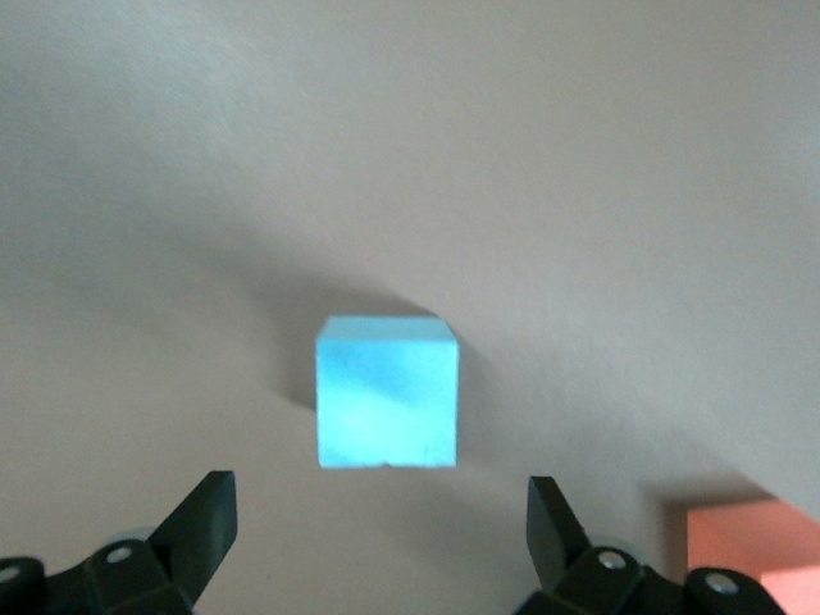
how far up or down should you move the gripper, in its own frame, to line up on the light blue matte foam cube, in mm? No need to be exact. Format: JSON Positive means up.
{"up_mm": 34}
Along the direction of approach, how far does the light blue matte foam cube lie ahead of the tips, in mm? No need to be exact. Format: JSON
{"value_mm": 55}
